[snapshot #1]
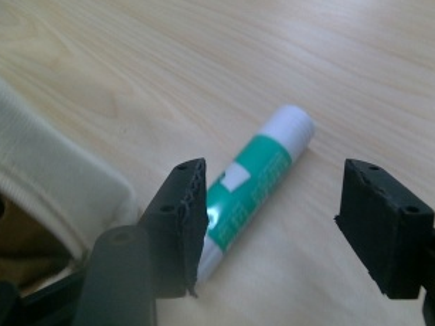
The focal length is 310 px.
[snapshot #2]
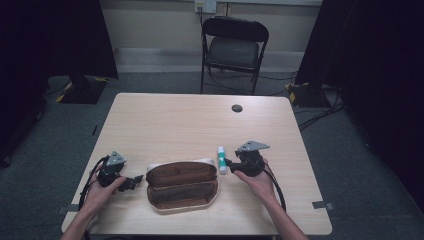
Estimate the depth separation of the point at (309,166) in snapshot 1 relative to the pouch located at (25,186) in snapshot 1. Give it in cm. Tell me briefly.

7.5 cm, approximately.

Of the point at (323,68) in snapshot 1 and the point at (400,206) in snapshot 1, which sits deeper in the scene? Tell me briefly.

Probably the point at (323,68) in snapshot 1.

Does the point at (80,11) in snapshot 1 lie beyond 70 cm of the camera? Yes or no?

No

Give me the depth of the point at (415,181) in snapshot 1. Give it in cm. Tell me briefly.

It's about 15.7 cm away.

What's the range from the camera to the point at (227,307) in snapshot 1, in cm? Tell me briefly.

13.4 cm.

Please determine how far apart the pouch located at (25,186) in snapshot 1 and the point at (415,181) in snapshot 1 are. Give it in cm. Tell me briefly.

Approximately 17.4 cm.

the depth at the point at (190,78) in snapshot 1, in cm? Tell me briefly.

Estimated at 22.3 cm.

